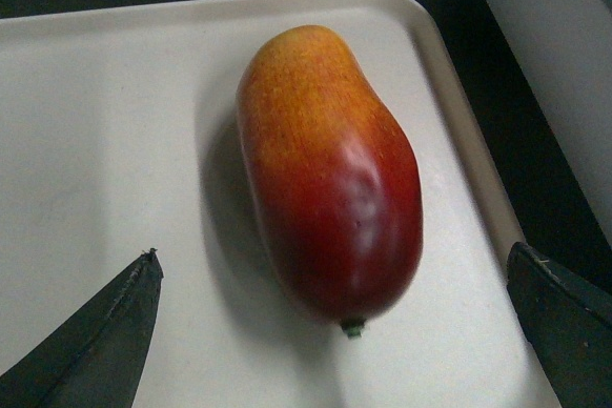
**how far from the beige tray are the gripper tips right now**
141 mm.

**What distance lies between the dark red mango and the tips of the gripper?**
34 mm.

